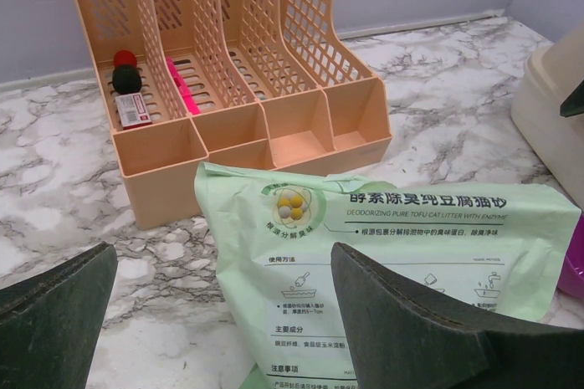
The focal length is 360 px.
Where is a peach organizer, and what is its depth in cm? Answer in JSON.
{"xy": [282, 133], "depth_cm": 46.0}
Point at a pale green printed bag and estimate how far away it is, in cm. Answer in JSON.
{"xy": [474, 238], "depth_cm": 26.9}
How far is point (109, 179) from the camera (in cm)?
44.3
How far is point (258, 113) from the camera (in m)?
0.409
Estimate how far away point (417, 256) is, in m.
0.260
